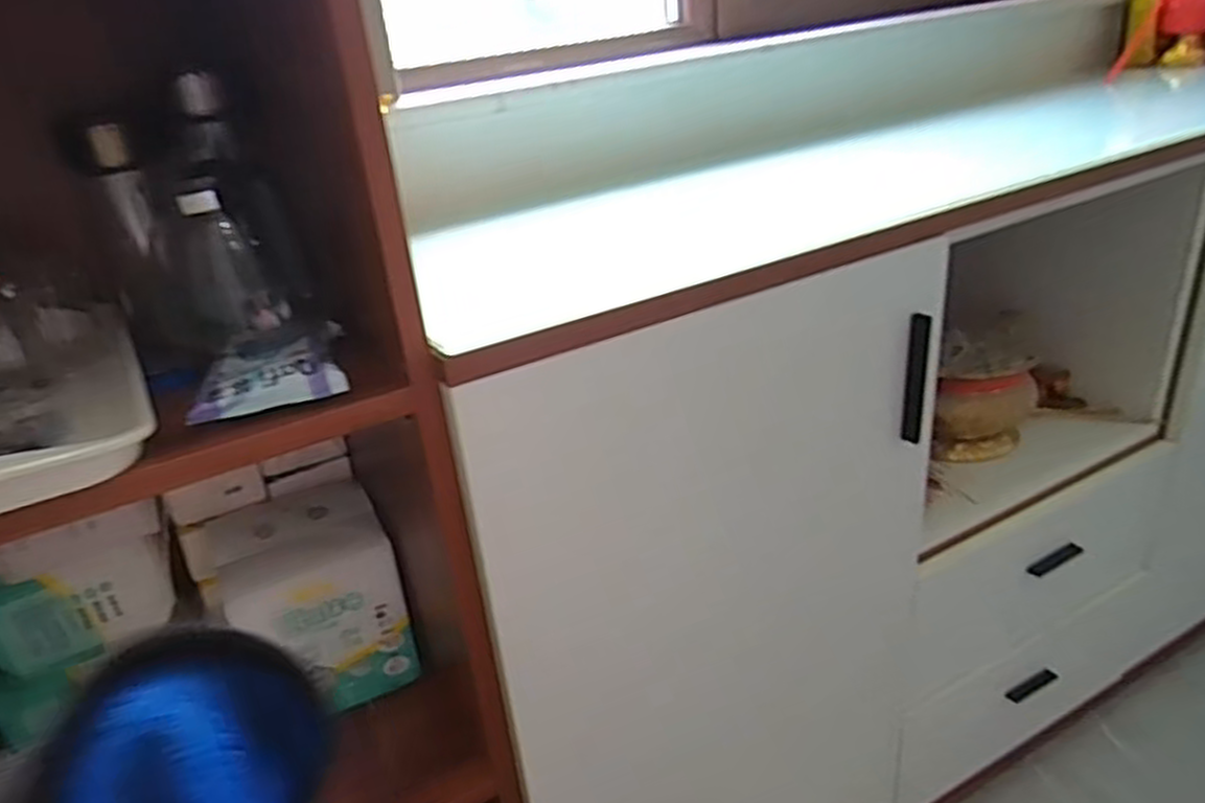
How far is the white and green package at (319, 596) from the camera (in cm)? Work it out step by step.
Opposite edges: (271, 499), (343, 711)
Real size ≈ 21.5 cm
Size in the image = √((343 − 271)² + (711 − 499)²) = 224 px
Focal length ≈ 810 px
Distance from the camera = focal length × real size ÷ size in the image = 810 × 21.5 ÷ 224 = 77.7 cm
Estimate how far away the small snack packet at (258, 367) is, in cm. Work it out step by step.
Opposite edges: (186, 416), (348, 379)
Real size ≈ 11.3 cm
Size in the image = √((348 − 186)² + (416 − 379)²) = 166 px
Distance from the camera = focal length × real size ÷ size in the image = 810 × 11.3 ÷ 166 = 55.1 cm
